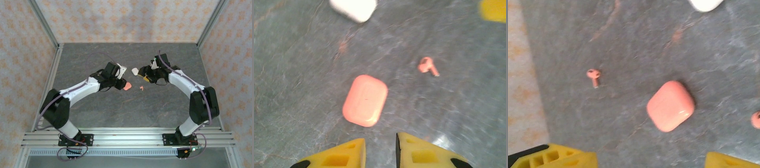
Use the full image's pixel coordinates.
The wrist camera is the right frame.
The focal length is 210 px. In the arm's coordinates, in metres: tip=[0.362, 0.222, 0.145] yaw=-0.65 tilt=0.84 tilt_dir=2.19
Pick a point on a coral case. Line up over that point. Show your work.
Coral case: at (670, 105)
Spot straight below the gripper: (757, 102)
Error right in the picture ~ -0.079 m
Error up in the picture ~ -0.018 m
Picture right, in the arm's axes = (cos(yaw), sin(yaw)) = (cos(-0.65), sin(-0.65)) = (0.796, -0.605)
Picture up, in the arm's axes = (-sin(yaw), cos(yaw)) = (0.605, 0.796)
Move = error right * picture right + error up * picture up = -0.079 * (0.796, -0.605) + (-0.018) * (0.605, 0.796) = (-0.074, 0.033) m
Target = tip + move = (0.362, 0.222) + (-0.074, 0.033) = (0.288, 0.255) m
Distance to move = sqrt((-0.074)**2 + 0.033**2) = 0.081 m
Lined up to begin with (within 0.02 m)? 0.081 >= 0.02, so no
